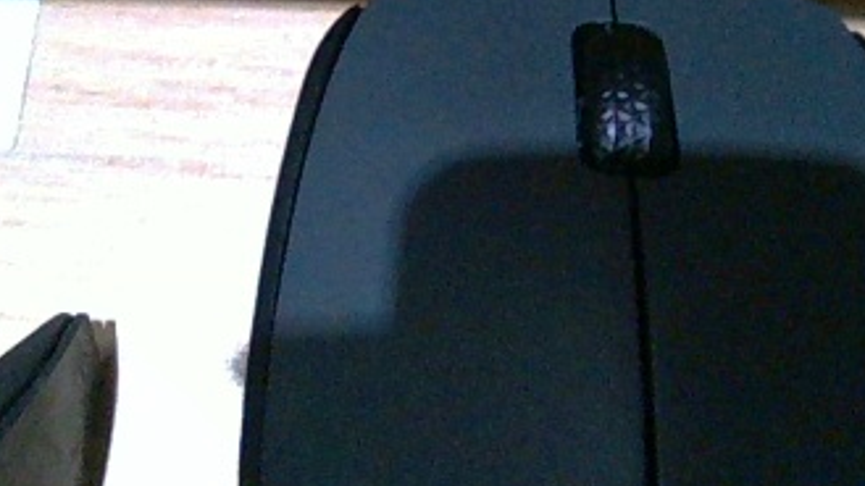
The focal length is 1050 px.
How far left/right must the TCP travel to sit in line with the mouse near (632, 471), in meters? Reply in plain English.
=> For the mouse: 0.008m to the right.
